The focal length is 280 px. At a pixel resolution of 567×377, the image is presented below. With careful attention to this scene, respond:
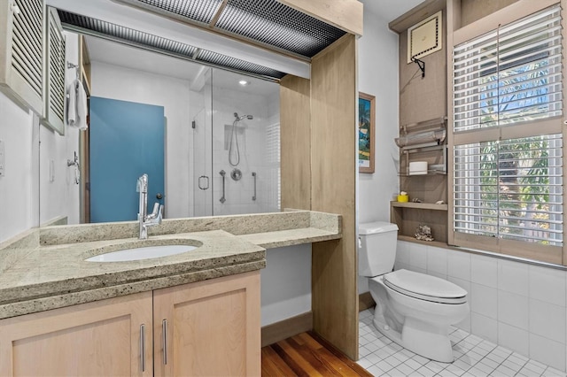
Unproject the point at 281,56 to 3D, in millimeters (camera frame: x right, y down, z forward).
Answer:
(-16, -935, 1969)

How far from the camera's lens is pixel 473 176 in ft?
6.93

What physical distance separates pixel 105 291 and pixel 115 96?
1094mm

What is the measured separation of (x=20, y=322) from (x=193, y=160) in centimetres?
111

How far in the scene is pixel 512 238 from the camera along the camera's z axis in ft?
6.21

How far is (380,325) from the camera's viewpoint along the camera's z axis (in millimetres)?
2127

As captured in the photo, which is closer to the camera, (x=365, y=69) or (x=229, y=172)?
(x=229, y=172)

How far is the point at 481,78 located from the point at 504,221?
1.05 metres

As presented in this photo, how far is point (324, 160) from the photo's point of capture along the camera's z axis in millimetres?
1969

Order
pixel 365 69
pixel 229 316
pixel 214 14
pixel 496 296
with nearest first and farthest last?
pixel 229 316 < pixel 214 14 < pixel 496 296 < pixel 365 69

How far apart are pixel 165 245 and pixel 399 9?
2.61 metres

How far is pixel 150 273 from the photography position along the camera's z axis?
887mm

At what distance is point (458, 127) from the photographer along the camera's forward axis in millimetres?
2186

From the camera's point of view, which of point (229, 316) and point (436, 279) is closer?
point (229, 316)

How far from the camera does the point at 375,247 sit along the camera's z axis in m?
2.14

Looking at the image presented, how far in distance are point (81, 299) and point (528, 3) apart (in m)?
2.82

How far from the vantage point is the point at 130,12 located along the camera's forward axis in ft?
4.76

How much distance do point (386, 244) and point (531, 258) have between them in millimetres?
879

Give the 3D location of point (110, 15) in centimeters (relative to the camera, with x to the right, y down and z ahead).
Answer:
(-87, -87, 140)

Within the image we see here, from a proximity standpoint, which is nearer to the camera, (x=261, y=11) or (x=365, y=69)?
(x=261, y=11)

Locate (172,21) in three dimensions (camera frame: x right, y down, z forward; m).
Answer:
(-0.63, -0.94, 1.57)

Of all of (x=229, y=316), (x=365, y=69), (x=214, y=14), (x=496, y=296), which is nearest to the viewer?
(x=229, y=316)

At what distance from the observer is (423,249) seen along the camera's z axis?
7.80ft
